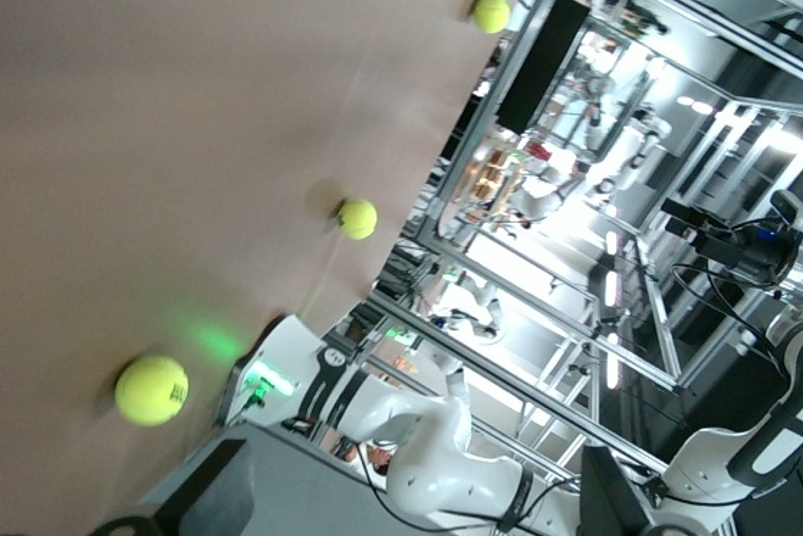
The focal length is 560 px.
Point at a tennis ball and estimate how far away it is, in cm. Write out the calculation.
Pixel: (152, 387)
Endpoints: (151, 357), (151, 426)
Size in pixels = 426 − 357 = 69 px
True size ≈ 7.0 cm
Distance = focal length × true size / size in pixels = 560 × 7.0 / 69 = 56.8 cm
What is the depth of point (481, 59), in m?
1.321
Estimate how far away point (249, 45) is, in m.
0.462
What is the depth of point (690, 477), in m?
0.715
